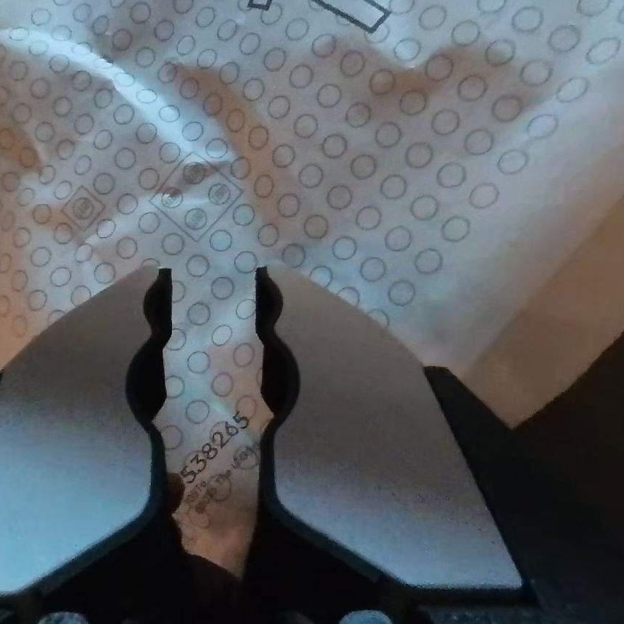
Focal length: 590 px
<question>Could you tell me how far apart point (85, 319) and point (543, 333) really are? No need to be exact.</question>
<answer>Approximately 9 centimetres.</answer>
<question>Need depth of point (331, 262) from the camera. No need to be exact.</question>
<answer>Approximately 14 centimetres.</answer>
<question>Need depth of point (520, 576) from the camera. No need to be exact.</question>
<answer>Approximately 7 centimetres.</answer>
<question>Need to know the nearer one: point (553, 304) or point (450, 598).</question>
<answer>Point (450, 598).</answer>
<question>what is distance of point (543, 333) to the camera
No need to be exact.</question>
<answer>Approximately 13 centimetres.</answer>
